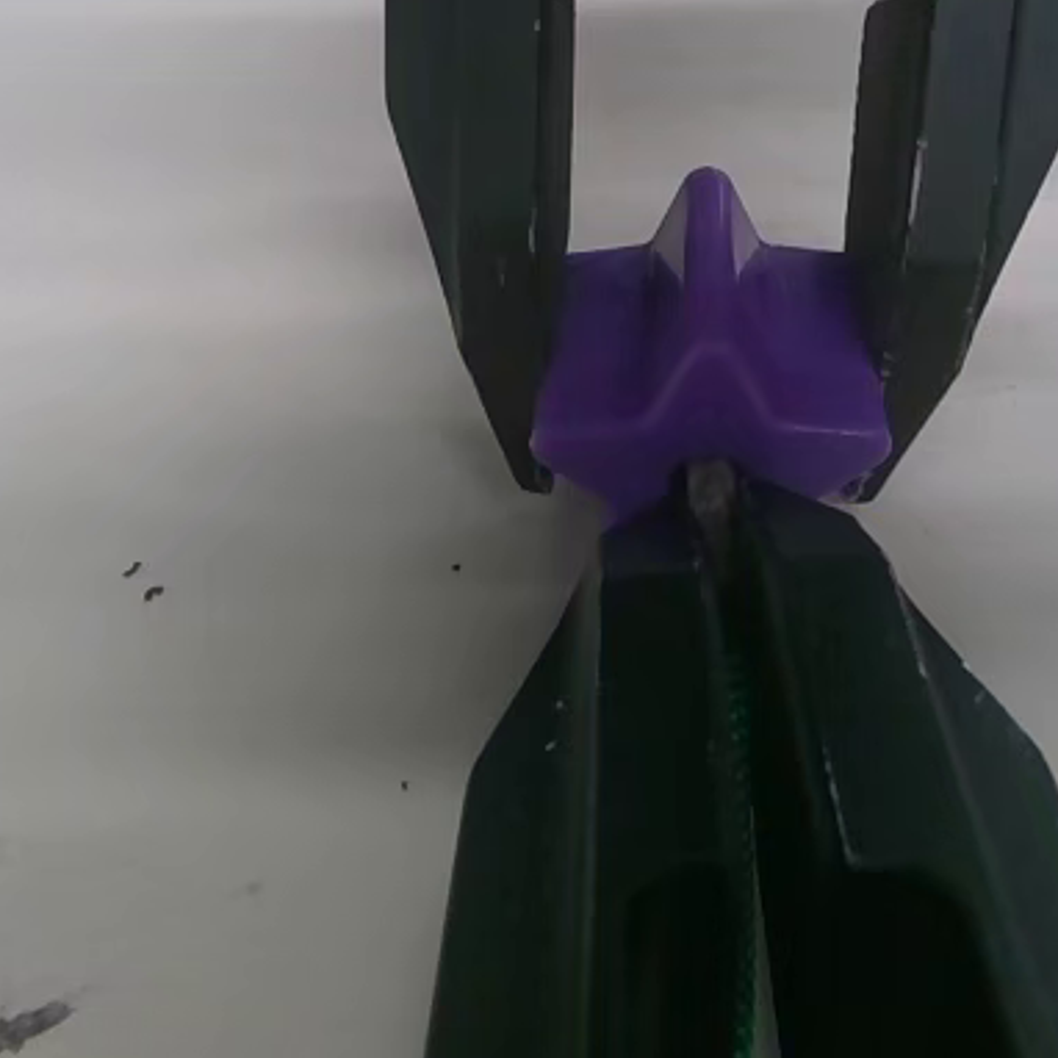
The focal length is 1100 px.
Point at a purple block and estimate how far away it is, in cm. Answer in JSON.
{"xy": [707, 339], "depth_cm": 9.2}
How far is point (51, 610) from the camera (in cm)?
11.1
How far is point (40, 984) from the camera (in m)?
0.085
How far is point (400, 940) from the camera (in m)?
0.087
